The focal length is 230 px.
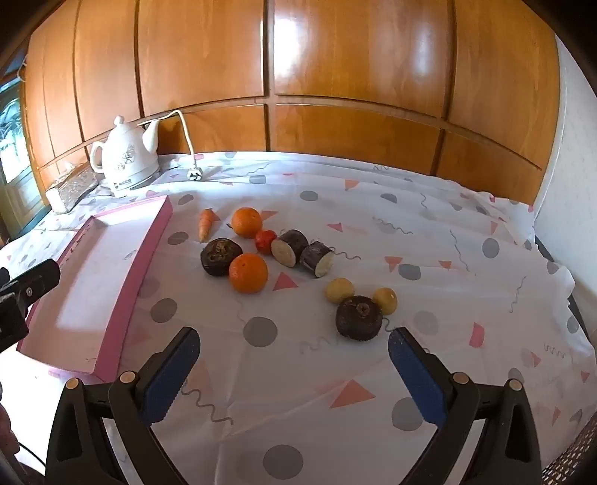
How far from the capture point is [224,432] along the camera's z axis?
126 mm

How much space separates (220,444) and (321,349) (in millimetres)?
115

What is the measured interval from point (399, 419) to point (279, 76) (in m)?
0.568

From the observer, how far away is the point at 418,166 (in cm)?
43.7

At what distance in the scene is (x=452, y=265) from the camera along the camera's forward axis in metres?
0.263

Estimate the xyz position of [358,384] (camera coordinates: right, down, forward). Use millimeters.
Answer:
(52, 99, 158)

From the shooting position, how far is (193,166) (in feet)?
1.361

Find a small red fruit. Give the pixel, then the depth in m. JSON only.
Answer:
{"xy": [266, 240], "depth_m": 0.262}

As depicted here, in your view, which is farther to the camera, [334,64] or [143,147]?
[143,147]

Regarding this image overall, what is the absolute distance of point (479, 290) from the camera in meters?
0.227

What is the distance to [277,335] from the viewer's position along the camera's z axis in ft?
0.635

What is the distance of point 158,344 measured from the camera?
0.176 m

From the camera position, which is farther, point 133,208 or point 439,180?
point 439,180

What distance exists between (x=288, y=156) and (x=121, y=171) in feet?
1.305

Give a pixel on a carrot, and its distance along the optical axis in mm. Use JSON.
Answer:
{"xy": [205, 223], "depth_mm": 305}

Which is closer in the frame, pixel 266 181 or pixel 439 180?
pixel 266 181

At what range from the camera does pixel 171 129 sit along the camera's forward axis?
474 mm

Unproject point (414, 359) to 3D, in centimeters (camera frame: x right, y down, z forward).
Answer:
(4.8, 3.9, 7.6)

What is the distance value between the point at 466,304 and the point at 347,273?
6.13 inches
